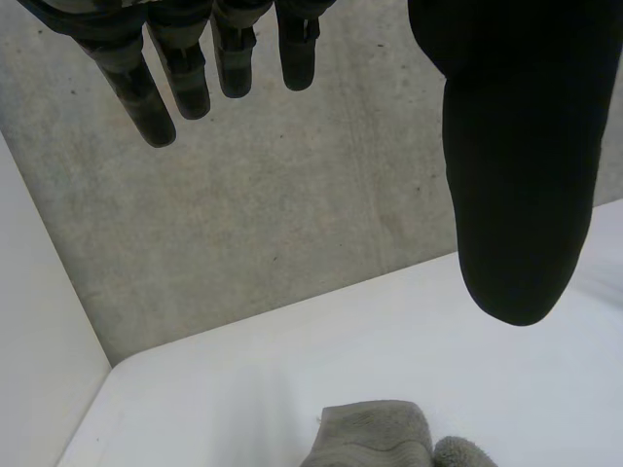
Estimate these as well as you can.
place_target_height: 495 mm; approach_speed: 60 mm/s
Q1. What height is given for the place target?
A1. The place target height is 495 mm.

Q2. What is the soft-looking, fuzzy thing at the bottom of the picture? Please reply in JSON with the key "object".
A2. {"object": "greyish-beige cloth"}

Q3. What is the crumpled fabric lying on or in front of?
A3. A plain white surface

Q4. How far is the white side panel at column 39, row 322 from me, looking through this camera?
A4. Approx. 555 millimeters.

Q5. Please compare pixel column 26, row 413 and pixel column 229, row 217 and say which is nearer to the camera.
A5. Pixel column 26, row 413.

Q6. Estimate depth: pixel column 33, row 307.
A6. Approx. 553 millimeters.

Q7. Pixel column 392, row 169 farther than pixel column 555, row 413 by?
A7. Approx. 312 millimeters.

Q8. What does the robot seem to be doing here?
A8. Possibly reaching for a cloth

